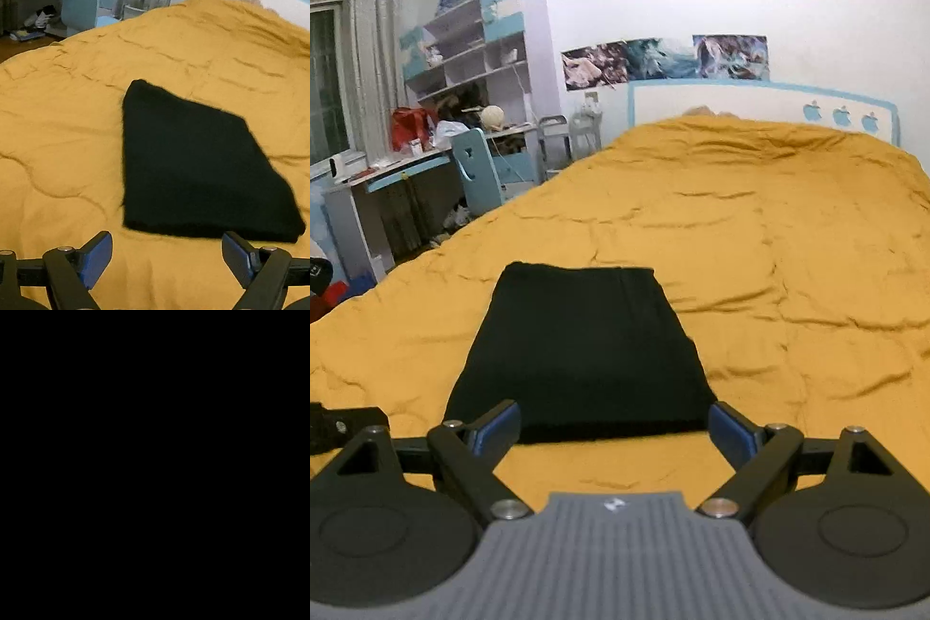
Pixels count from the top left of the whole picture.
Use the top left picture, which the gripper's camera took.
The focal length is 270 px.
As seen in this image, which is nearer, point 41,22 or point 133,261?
point 133,261

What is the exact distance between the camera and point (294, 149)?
0.522 m

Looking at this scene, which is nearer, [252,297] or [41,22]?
[252,297]

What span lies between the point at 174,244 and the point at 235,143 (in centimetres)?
21.8

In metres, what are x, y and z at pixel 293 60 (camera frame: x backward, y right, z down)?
(-1.144, 0.650, -0.457)

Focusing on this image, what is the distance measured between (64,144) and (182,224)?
180mm

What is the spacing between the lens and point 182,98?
55.5 centimetres

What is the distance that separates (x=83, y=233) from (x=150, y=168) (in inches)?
4.69

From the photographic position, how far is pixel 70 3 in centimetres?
111.2

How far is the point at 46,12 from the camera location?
5.804ft

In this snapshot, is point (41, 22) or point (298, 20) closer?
point (298, 20)

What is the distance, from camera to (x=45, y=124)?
0.365 meters

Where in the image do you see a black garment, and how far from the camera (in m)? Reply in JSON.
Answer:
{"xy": [195, 168], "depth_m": 0.354}

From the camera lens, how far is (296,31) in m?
1.214

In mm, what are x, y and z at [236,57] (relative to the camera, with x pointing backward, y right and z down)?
(-921, 287, -352)

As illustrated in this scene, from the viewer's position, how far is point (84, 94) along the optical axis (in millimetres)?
466

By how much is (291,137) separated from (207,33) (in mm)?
694

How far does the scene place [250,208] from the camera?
12.73 inches
